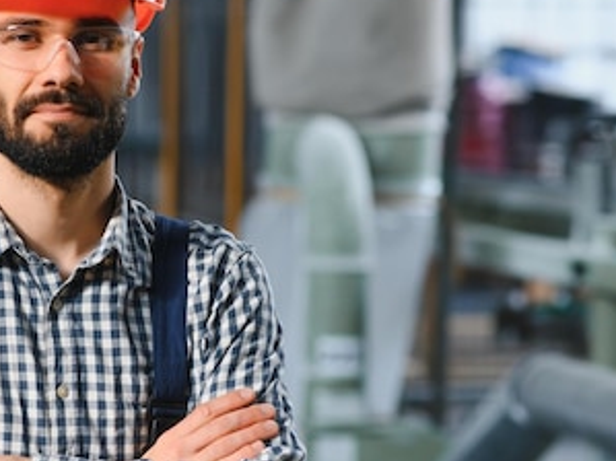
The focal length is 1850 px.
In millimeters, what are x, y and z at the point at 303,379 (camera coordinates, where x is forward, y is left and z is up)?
(5782, 13, -467)

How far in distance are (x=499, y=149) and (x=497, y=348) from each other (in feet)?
13.3

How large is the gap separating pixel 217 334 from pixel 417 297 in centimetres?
414

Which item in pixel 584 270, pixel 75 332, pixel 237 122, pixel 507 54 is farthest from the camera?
pixel 507 54

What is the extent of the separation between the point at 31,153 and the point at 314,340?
405cm

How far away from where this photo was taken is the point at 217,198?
13702 mm

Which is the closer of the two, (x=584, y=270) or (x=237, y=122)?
(x=584, y=270)

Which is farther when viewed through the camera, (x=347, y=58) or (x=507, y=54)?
(x=507, y=54)

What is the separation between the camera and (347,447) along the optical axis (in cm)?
553

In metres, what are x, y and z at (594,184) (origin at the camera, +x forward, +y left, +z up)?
(5.65, -0.86, 0.14)

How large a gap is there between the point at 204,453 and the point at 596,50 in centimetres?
1399

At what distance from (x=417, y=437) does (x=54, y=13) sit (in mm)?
3976

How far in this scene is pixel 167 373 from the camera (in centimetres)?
183

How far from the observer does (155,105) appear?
1760 cm

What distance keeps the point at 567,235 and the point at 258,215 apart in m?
1.33

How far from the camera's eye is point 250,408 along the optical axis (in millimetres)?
1849

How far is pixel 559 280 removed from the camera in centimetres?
577

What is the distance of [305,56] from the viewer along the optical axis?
6.23 m

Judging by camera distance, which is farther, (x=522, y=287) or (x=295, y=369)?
(x=522, y=287)

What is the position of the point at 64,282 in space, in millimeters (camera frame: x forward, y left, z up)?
(1798, 237, -51)

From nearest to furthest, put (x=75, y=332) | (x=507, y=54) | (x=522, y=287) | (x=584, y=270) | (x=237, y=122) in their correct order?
1. (x=75, y=332)
2. (x=584, y=270)
3. (x=237, y=122)
4. (x=522, y=287)
5. (x=507, y=54)

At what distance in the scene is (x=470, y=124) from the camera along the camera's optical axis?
13.7 metres

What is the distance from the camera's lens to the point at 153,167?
56.6 feet
